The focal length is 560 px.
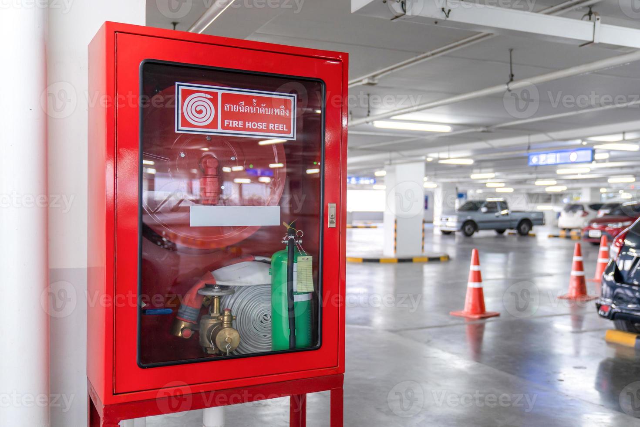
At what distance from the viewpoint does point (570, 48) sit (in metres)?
5.91

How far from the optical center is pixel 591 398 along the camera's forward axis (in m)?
4.12

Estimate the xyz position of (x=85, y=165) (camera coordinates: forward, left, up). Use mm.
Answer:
(2463, 1028, 211)

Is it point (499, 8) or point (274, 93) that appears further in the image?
point (499, 8)

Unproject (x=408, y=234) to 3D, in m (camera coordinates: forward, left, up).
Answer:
(14.77, -2.32, -0.54)

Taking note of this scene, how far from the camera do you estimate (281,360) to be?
7.75 ft

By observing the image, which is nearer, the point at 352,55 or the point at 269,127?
the point at 269,127

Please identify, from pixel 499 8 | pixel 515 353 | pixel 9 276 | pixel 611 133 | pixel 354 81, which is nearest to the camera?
pixel 9 276

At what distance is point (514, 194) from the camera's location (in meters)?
50.4

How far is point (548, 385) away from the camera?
14.4ft

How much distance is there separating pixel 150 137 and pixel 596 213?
2427cm

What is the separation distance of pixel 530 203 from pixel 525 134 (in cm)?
4058

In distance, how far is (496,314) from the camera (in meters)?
7.07

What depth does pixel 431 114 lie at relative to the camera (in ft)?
33.6

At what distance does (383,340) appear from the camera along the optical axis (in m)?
5.79

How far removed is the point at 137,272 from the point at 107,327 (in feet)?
0.74

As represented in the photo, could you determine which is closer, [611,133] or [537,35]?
[537,35]

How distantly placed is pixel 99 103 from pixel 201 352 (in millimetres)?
1102

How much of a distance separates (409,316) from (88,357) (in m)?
5.10

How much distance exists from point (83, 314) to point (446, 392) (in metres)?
2.80

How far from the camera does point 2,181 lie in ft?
6.95

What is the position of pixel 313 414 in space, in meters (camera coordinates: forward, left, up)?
(3.85, 0.04, -1.38)

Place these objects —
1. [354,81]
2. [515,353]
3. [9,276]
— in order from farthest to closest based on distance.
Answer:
1. [354,81]
2. [515,353]
3. [9,276]
